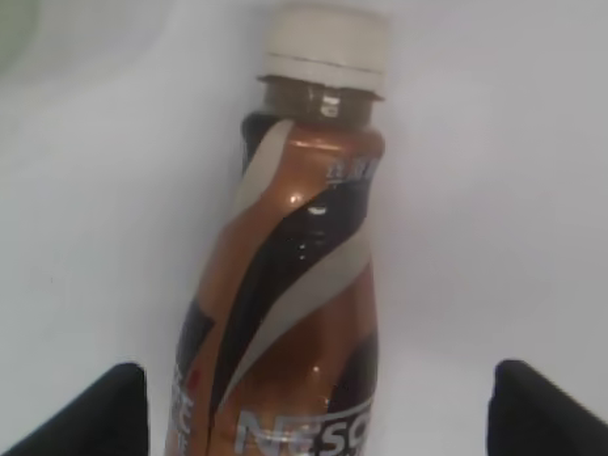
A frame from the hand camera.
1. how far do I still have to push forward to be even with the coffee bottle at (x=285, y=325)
roughly 3.7cm
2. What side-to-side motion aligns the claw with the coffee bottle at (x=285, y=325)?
0.8cm left
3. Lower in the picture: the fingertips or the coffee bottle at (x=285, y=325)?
the fingertips
